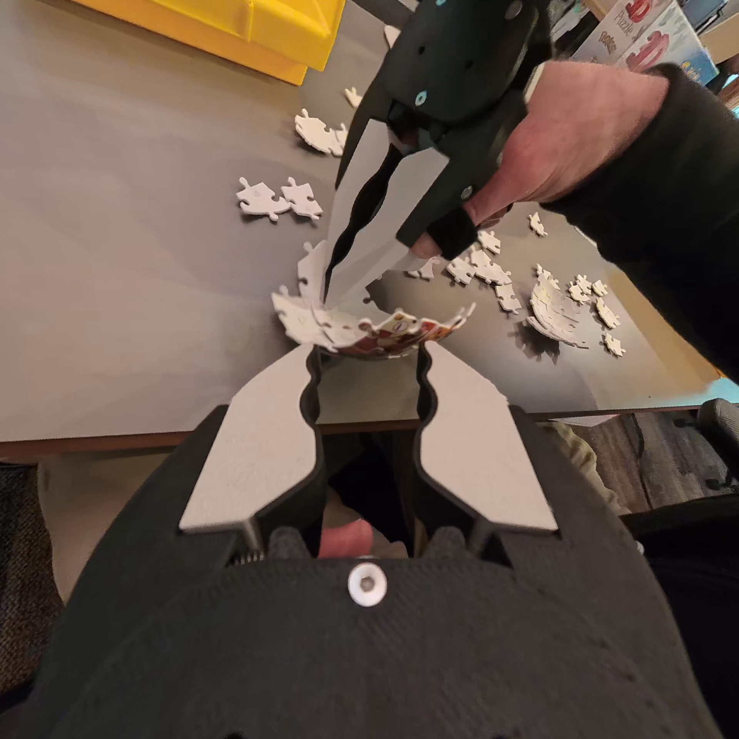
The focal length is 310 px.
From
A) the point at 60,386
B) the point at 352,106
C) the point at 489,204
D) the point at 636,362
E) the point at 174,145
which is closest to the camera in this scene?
the point at 60,386

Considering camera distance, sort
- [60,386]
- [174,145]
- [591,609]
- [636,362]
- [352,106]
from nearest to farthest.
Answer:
[591,609], [60,386], [174,145], [352,106], [636,362]

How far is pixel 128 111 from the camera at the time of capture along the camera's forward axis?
19.4cm

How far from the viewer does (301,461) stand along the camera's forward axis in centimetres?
7.4

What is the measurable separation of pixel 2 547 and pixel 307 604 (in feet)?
2.796

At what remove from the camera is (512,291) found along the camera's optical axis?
12.81 inches

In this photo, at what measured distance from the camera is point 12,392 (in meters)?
0.122

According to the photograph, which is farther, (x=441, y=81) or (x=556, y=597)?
(x=441, y=81)

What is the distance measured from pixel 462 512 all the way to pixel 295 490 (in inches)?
1.40

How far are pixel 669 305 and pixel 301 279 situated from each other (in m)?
0.255

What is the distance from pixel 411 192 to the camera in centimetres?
15.0

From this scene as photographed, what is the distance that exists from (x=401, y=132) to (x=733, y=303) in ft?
0.729

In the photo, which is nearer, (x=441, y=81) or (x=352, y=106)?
(x=441, y=81)

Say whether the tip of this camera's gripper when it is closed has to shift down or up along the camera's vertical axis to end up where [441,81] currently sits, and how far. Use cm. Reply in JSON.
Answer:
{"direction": "up", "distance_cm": 11.9}

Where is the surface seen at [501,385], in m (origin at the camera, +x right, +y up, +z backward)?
(0.113, -0.013, -0.265)

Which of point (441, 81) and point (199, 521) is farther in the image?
point (441, 81)

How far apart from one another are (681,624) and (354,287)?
0.225 meters

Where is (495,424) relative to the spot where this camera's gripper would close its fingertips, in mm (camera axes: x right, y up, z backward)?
(34, -25, 58)

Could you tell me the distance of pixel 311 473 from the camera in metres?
0.071

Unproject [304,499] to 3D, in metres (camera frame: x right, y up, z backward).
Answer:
(-0.015, -0.029, -0.069)

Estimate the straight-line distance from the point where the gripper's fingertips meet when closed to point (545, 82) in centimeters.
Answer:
15.0

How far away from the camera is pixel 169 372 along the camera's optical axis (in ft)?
0.492

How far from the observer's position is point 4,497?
1.860 feet

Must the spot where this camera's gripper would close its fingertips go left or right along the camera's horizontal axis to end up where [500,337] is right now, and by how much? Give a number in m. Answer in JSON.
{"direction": "right", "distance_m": 0.122}

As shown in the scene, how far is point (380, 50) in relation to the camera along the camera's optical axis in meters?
0.403

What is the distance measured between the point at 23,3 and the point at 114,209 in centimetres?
15.5

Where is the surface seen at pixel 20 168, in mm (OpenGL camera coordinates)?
(-172, 99, -153)
